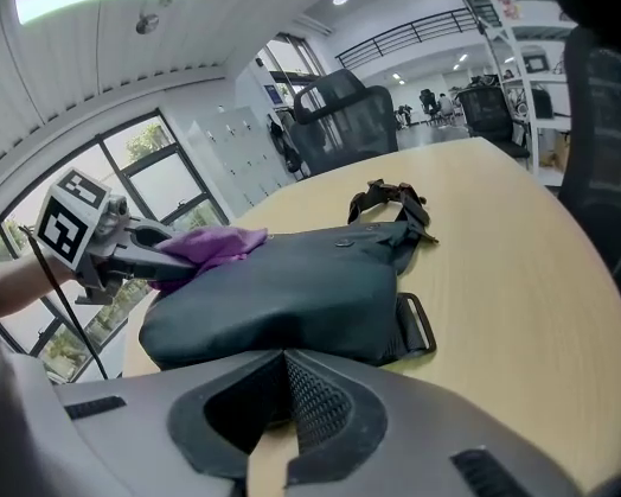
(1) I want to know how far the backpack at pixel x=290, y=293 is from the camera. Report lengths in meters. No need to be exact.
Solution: Approx. 0.11 m
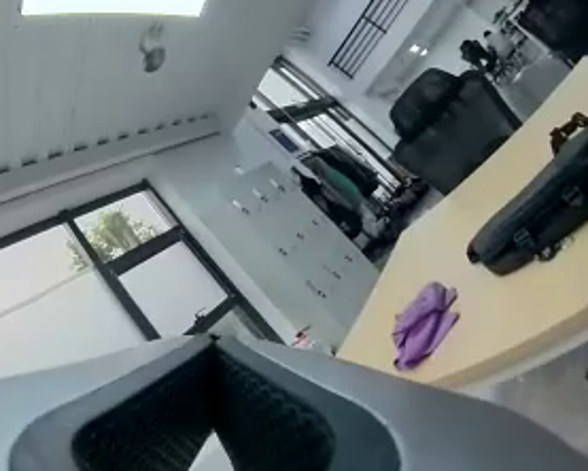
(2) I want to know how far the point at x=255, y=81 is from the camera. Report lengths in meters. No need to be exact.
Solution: Approx. 3.31 m
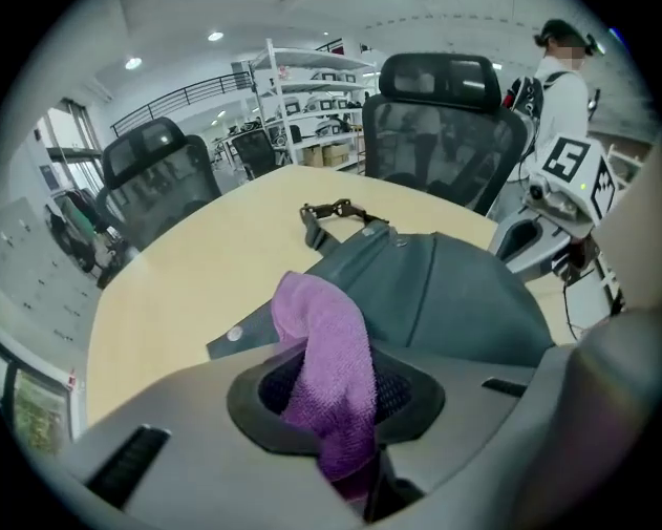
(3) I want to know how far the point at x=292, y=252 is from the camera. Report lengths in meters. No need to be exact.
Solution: Approx. 0.27 m
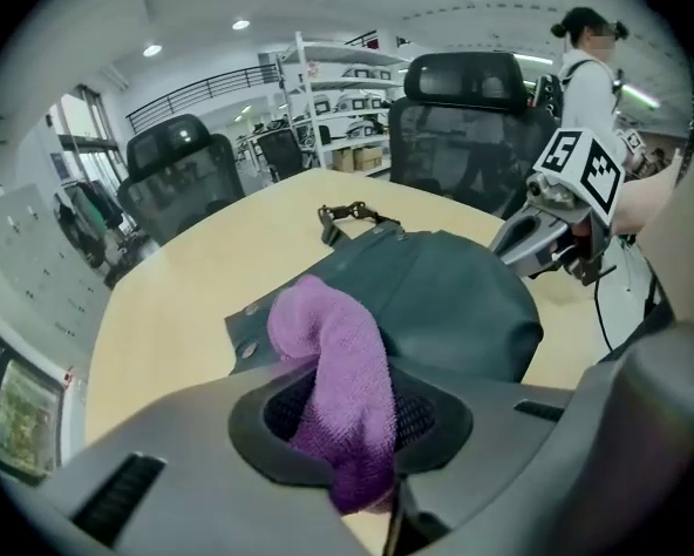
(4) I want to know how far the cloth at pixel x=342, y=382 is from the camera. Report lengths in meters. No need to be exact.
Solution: Approx. 0.08 m
